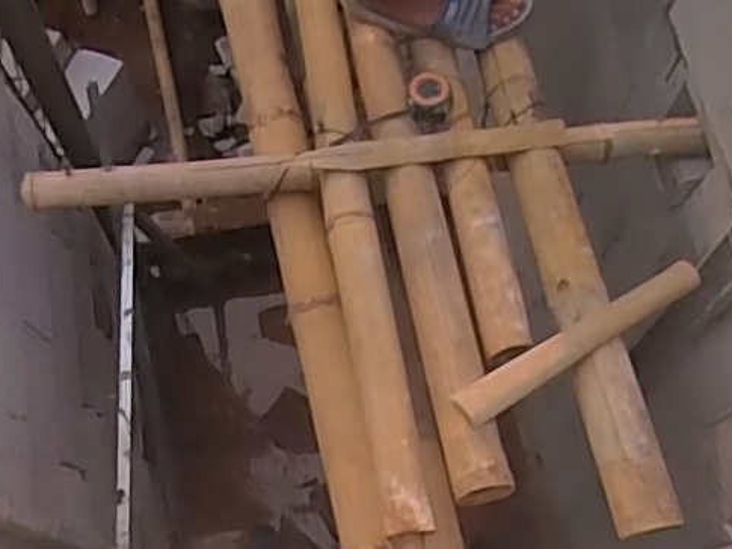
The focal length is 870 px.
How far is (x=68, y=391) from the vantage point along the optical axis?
205.4cm

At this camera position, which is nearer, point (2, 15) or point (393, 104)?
point (393, 104)

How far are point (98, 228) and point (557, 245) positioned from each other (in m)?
1.671

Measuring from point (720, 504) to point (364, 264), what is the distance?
80.9cm

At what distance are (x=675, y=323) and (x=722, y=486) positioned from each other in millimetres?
294

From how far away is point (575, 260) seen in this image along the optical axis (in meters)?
1.189

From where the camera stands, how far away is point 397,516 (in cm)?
104.7

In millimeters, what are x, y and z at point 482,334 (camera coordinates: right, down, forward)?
(157, 80, 1176)

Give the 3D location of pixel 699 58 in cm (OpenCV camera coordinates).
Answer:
(50.5, -32.8, 131.9)

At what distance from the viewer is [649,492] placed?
3.494ft

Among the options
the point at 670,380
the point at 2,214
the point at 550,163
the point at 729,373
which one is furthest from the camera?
the point at 2,214

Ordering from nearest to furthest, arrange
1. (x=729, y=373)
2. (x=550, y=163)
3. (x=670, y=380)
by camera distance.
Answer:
(x=550, y=163) → (x=729, y=373) → (x=670, y=380)

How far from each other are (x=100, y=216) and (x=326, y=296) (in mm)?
1403

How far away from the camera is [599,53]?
1.676 meters

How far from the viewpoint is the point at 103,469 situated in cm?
212.6

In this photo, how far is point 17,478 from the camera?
5.302 ft

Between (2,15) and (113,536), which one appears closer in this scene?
(2,15)

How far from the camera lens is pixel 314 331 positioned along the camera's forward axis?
1.300 metres

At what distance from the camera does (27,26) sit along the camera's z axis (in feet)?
5.543

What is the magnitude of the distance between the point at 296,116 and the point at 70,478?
1.058 metres

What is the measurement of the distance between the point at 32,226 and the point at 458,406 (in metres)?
1.314

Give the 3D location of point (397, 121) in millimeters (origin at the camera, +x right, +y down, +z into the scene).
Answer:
(47, -225, 1277)
